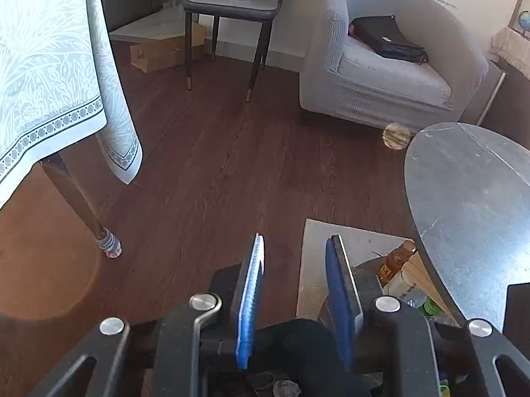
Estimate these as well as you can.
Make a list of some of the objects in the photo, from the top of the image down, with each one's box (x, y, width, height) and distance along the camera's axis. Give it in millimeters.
black bag: [350, 16, 78, 48]; 1266 mm
cardboard box: [130, 23, 76, 50]; 1450 mm
brown bottle: [378, 240, 38, 47]; 616 mm

